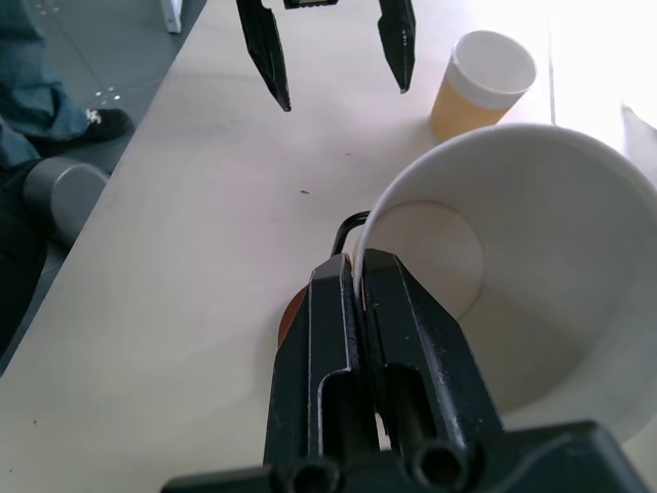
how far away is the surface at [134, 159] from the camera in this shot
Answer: 13.1 inches.
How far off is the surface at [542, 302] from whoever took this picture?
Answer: 4.8 inches.
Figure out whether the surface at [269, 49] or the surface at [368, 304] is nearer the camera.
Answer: The surface at [368, 304].
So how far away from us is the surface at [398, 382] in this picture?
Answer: 2.4 inches.
